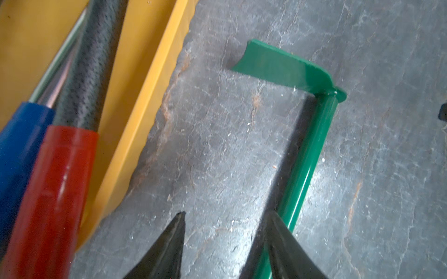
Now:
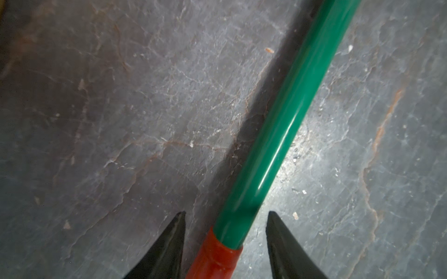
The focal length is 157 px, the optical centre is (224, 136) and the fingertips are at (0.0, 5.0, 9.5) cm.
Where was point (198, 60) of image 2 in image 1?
[234, 177]
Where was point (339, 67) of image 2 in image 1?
[318, 172]
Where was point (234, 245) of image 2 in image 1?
out of view
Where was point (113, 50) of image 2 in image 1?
[186, 176]
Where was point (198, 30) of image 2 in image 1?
[233, 160]
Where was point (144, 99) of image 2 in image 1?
[203, 203]
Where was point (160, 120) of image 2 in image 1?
[213, 215]
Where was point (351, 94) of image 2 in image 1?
[328, 188]
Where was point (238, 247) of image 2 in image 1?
out of view
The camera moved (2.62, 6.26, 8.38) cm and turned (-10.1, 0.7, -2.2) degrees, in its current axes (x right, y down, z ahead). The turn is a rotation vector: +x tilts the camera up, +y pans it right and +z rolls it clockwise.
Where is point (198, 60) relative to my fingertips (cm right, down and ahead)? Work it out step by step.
Same point in image 1: (234, 177)
Lens distortion: small, but non-square pixels can throw off triangulation
Estimated depth ~ 10.9 cm
Right of the camera ~ -1.8 cm
Down from the camera ~ -5.0 cm
From the fingertips = (right, down, depth) - fingertips = (-1.8, -5.0, 10.9) - (0.0, 5.0, 9.5) = (-1.8, -10.0, 1.4) cm
Between the fingers? no
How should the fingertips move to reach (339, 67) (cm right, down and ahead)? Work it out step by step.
Same point in image 1: (318, 172)
Lens distortion: small, but non-square pixels can throw off triangulation
Estimated depth ~ 12.2 cm
Right of the camera ~ 9.0 cm
Down from the camera ~ -5.0 cm
From the fingertips = (right, down, depth) - fingertips = (9.0, -5.0, 12.2) - (0.0, 5.0, 9.5) = (9.0, -10.0, 2.7) cm
Between the fingers? no
